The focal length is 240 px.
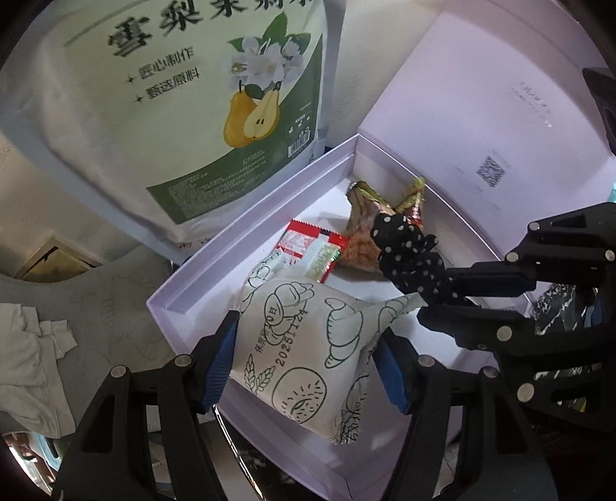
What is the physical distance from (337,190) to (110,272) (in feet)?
2.097

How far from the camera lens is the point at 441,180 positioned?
18.1 centimetres

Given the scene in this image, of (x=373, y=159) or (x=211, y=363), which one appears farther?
(x=373, y=159)

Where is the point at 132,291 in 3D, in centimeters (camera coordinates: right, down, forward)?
(-44.3, 9.4, 48.5)

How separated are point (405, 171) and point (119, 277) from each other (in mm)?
679

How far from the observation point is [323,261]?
0.672ft

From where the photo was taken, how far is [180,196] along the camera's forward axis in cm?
14.0

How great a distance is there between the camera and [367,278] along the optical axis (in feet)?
0.717

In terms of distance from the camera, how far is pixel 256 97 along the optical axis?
12.2 centimetres

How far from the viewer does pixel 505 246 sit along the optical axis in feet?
0.527

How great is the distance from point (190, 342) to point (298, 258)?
0.118 m

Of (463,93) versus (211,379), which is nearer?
(211,379)

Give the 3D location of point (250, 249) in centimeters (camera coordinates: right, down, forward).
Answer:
(-5.2, -0.4, 21.6)

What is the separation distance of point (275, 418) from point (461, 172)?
27.9 centimetres

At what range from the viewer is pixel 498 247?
0.541 ft

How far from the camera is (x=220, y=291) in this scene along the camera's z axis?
213 millimetres

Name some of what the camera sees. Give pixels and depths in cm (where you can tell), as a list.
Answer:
- white bread packet [304, 347]
- red sachet [312, 251]: 21.0 cm
- lilac box [216, 270]
